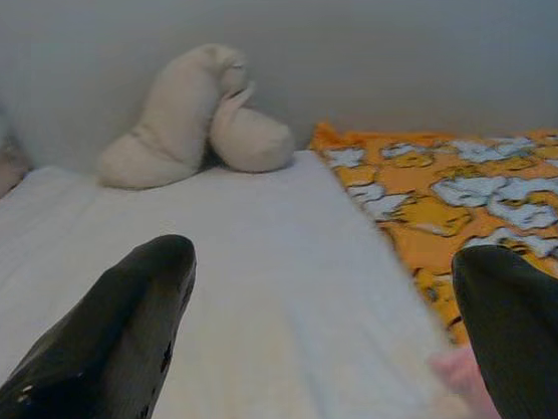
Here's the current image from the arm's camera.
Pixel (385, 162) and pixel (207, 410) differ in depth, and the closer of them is pixel (207, 410).
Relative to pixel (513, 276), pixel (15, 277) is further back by 0.556 metres.
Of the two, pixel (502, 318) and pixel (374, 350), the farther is pixel (374, 350).
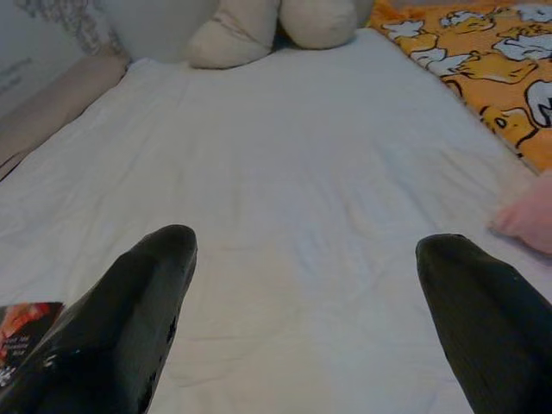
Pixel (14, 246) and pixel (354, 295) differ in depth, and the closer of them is pixel (354, 295).
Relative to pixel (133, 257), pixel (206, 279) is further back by 0.285 metres.
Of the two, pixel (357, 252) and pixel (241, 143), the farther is pixel (241, 143).
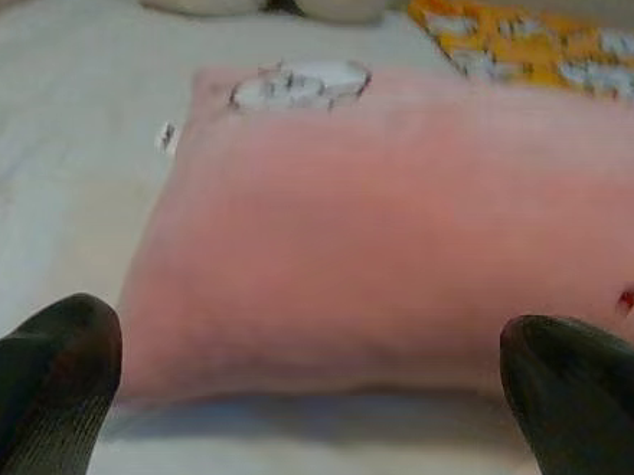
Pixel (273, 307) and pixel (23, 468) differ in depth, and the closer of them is pixel (23, 468).
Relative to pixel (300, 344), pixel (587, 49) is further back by 0.906 metres.
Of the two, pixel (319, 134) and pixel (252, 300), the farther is pixel (319, 134).
